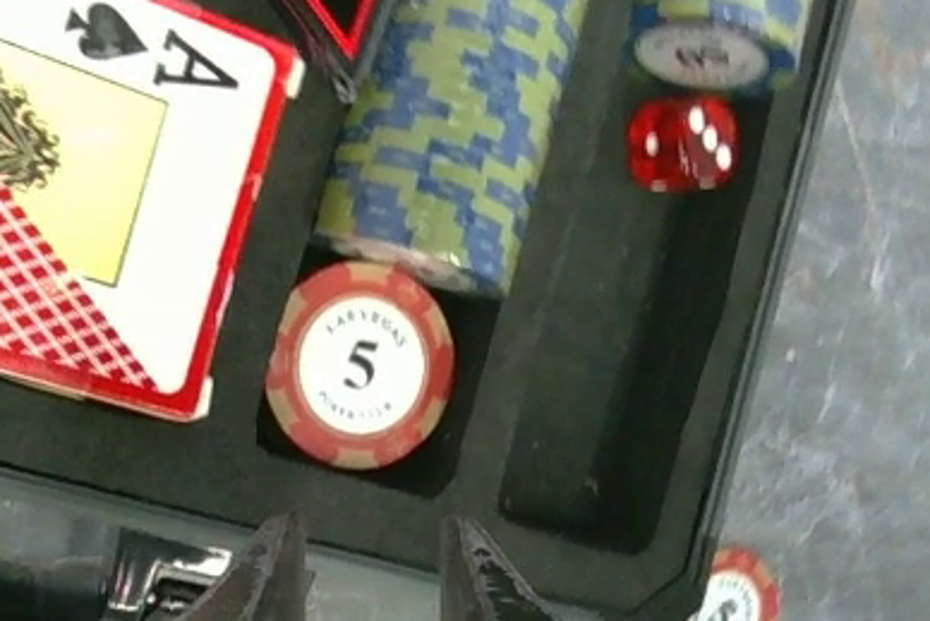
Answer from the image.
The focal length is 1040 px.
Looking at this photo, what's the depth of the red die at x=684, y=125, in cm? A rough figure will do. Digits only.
22
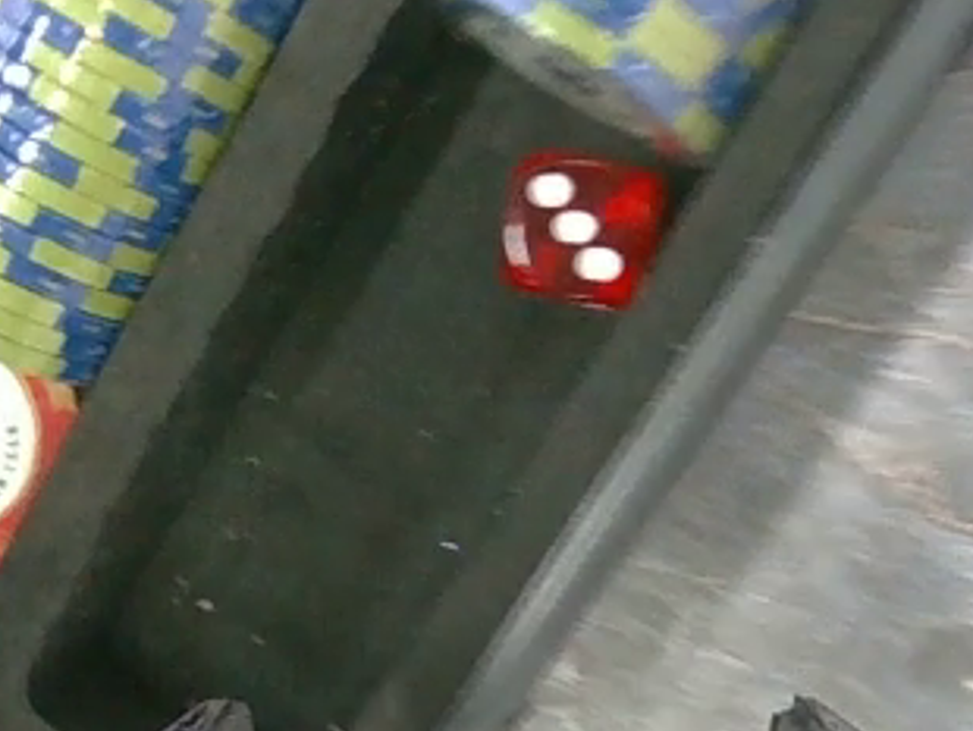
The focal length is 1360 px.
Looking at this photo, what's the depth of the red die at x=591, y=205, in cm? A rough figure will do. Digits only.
17
